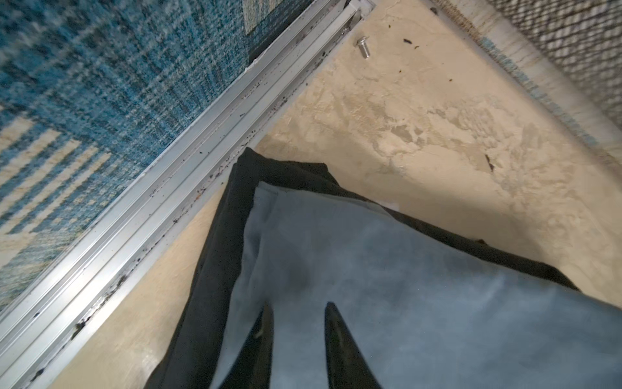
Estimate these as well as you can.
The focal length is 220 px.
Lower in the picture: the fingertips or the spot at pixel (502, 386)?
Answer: In the picture, the spot at pixel (502, 386) appears lower than the fingertips.
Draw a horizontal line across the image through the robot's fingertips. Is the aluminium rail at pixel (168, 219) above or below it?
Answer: In the image, the aluminium rail at pixel (168, 219) is above the robot's fingertips.
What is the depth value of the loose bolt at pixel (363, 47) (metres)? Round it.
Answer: Somewhere near 0.19m.
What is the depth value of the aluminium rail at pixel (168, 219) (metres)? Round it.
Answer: Somewhere near 0.17m.
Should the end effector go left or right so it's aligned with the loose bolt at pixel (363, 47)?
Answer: Right, that's it.
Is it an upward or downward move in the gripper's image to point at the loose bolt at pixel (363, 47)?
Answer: It's up.
